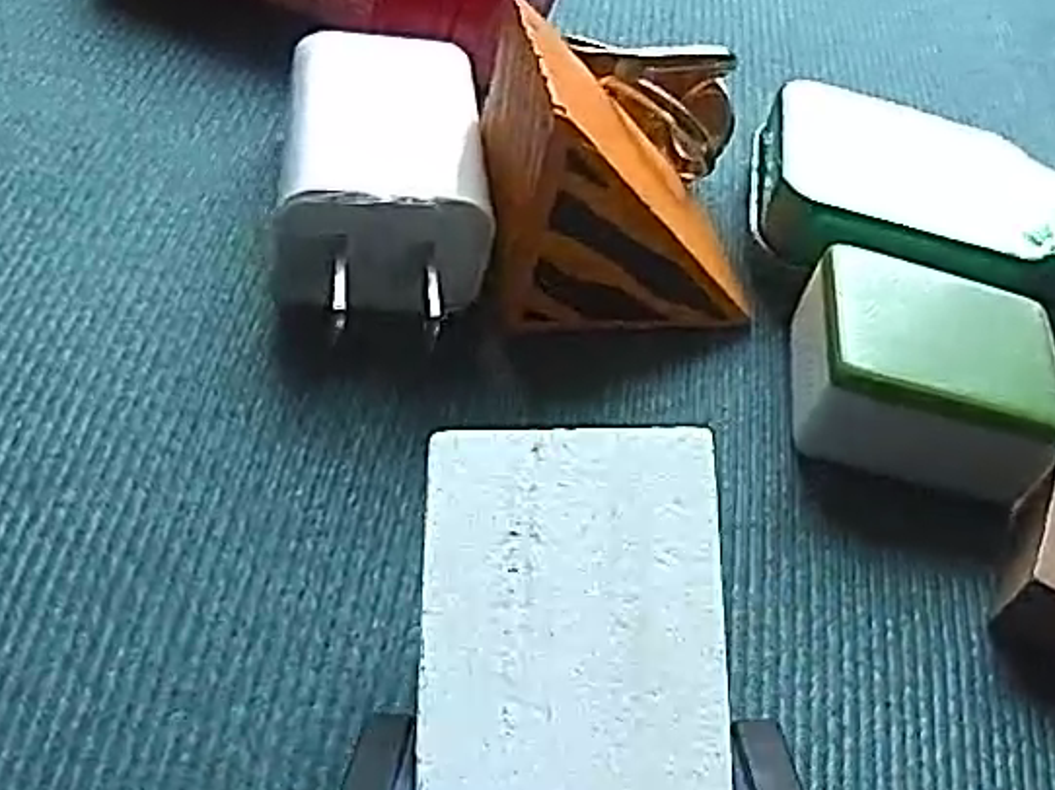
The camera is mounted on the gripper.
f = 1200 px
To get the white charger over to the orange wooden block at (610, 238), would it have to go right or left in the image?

right

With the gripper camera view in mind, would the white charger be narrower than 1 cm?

No.

